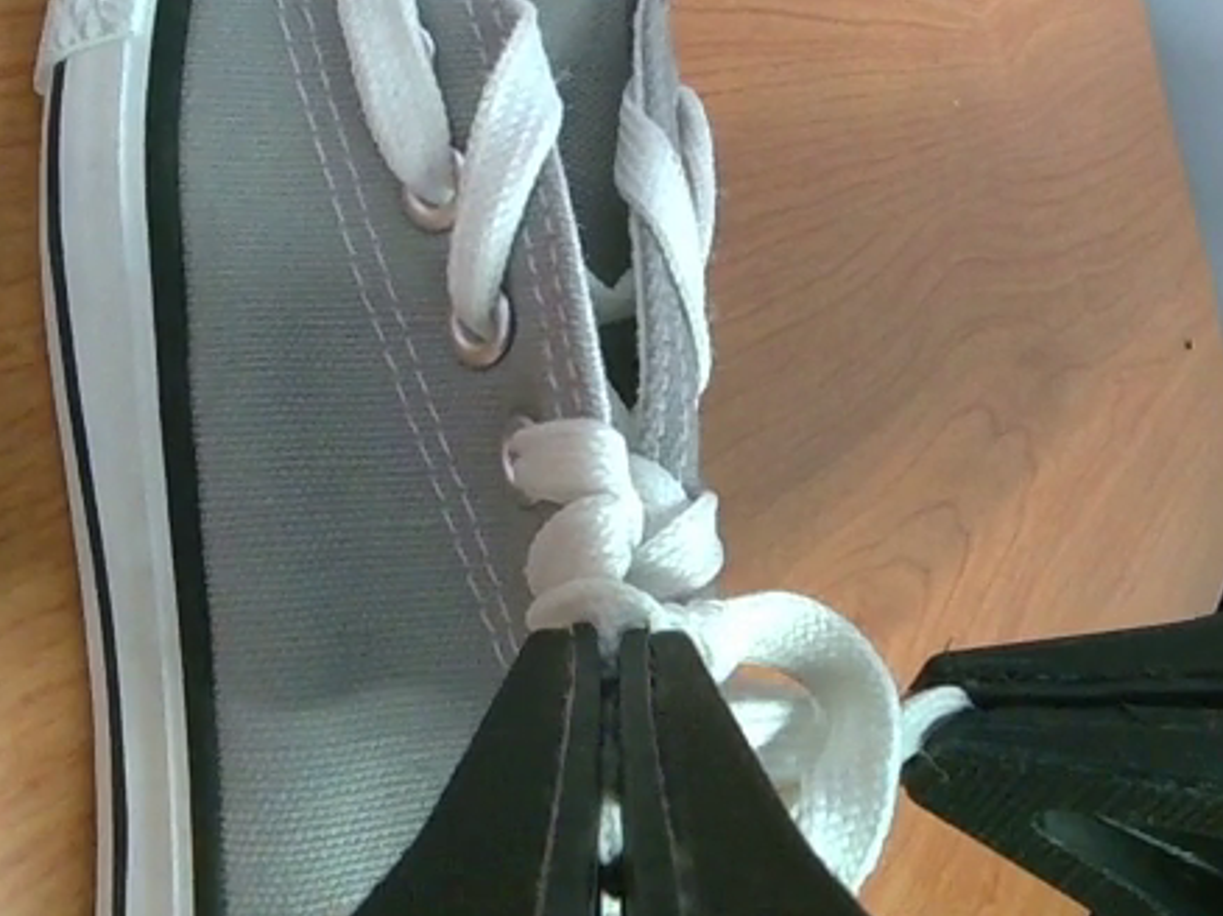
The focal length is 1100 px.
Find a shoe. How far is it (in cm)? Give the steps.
Position in the image: (381, 152)
Endpoints: (49, 316), (703, 263)
Size in pixels = √((703 - 49)² + (316 - 263)²) = 656 px
Actual size ≈ 7.7 cm
Depth = focal length × actual size / size in pixels = 1100 × 7.7 / 656 = 12.9 cm
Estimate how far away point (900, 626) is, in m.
0.28
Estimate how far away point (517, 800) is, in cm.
6.4
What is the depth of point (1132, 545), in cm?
41.5
